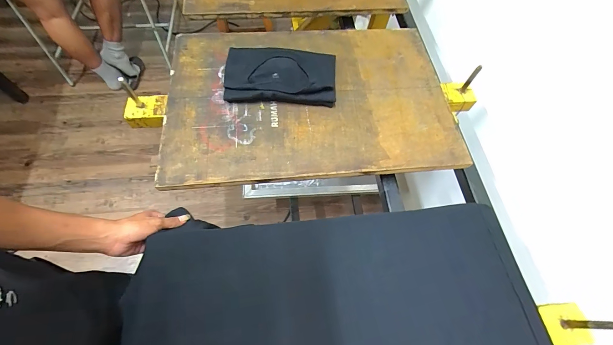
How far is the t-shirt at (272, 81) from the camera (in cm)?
60.4
